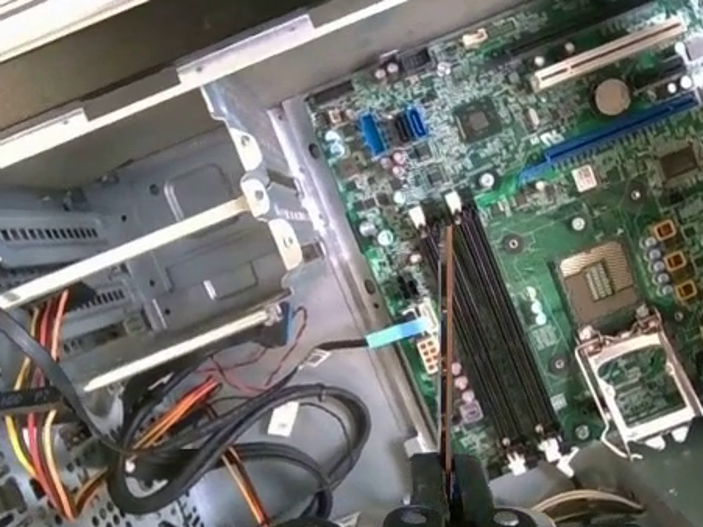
Question: How far from the camera would you say point column 674, row 234 is?
Answer: Approximately 33.9 cm.

Question: How far from the camera would you say point column 21, row 303 is?
Answer: Approximately 22.2 cm.

Question: How far from the camera would you say point column 203, row 512 is?
Answer: Approximately 37.5 cm.

Question: How far from the camera would you say point column 334, row 466 is?
Answer: Approximately 36.6 cm.

Question: How far from the camera would you say point column 647, row 228 is?
Answer: Approximately 34.0 cm.

